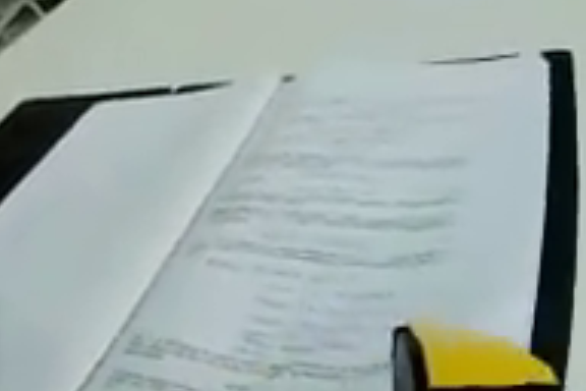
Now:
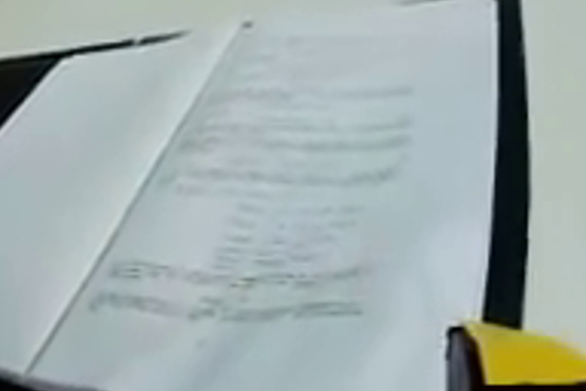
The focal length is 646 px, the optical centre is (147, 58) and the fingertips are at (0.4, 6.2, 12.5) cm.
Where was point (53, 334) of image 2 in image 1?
out of view
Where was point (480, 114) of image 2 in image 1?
[528, 189]
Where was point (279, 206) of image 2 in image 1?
[311, 287]
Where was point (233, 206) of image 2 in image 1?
[263, 284]
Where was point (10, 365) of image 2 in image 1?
out of view
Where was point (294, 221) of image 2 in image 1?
[327, 305]
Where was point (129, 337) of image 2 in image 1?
out of view
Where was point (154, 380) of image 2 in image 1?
out of view
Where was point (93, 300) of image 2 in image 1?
[111, 377]
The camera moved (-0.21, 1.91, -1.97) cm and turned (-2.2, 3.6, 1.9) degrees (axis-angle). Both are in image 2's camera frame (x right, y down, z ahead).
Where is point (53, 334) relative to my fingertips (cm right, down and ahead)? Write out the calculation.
Same point in image 1: out of view, so can't triangulate
Estimated depth ~ 27.9 cm
Right of the camera ~ -4.4 cm
Down from the camera ~ 12.8 cm
From the fingertips = (right, down, depth) - fingertips = (-4.4, 12.8, 27.9) - (0.4, 6.2, 12.5) = (-4.8, 6.6, 15.4) cm
Would closing now pinch that exact spot? no
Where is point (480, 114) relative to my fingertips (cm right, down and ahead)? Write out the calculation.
Same point in image 1: (528, 189)
Lens distortion: too large to triangulate
Estimated depth ~ 28.9 cm
Right of the camera ~ 16.5 cm
Down from the camera ~ 2.8 cm
From the fingertips = (right, down, depth) - fingertips = (16.5, 2.8, 28.9) - (0.4, 6.2, 12.5) = (16.1, -3.4, 16.4) cm
Would closing now pinch that exact spot? no
